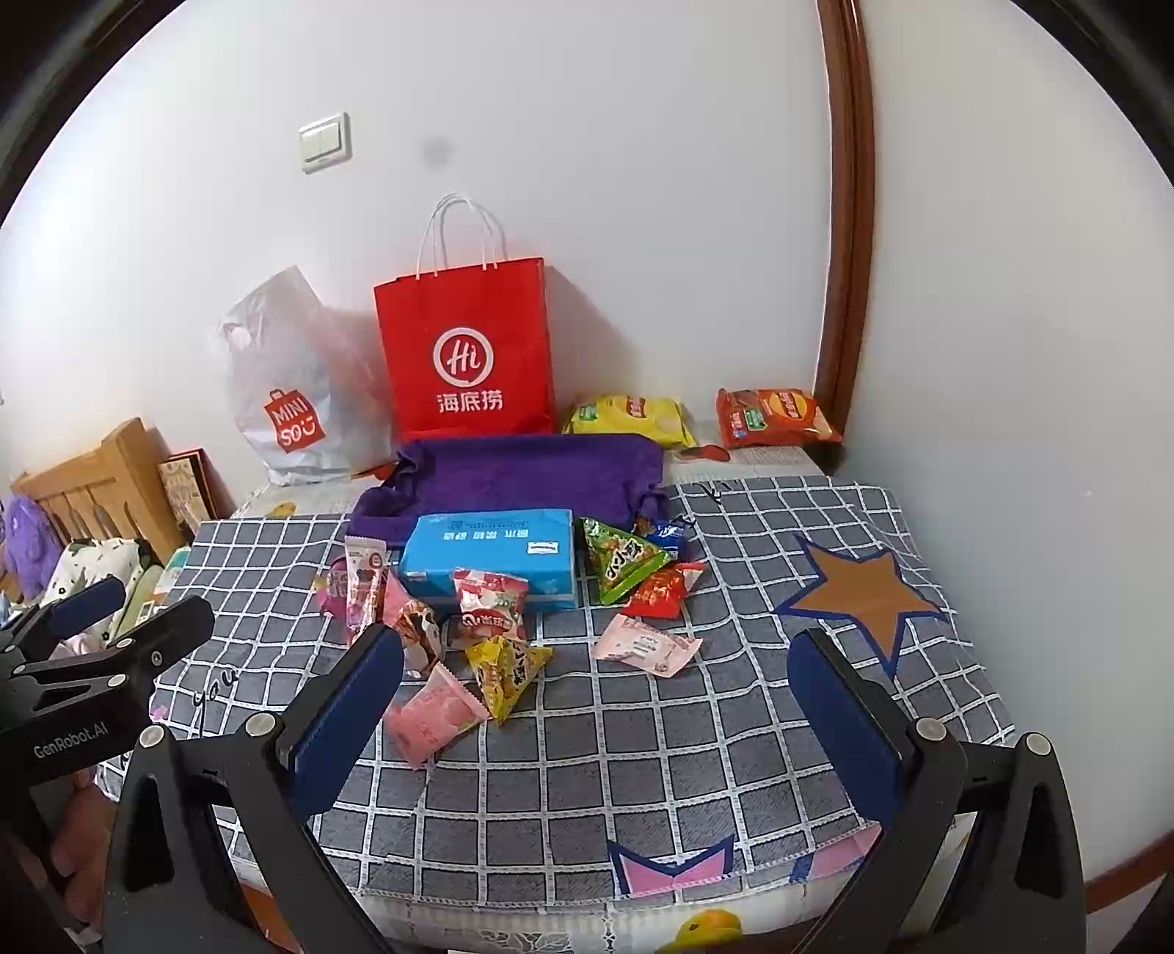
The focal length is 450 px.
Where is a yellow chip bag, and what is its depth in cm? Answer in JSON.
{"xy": [658, 419], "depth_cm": 65.5}
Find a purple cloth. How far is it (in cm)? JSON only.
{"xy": [605, 478], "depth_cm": 57.0}
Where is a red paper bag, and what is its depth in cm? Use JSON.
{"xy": [467, 343], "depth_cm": 55.5}
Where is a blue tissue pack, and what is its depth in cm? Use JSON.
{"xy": [532, 544], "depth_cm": 38.4}
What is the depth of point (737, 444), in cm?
65.5
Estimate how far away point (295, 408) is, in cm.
53.6
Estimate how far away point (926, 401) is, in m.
0.475
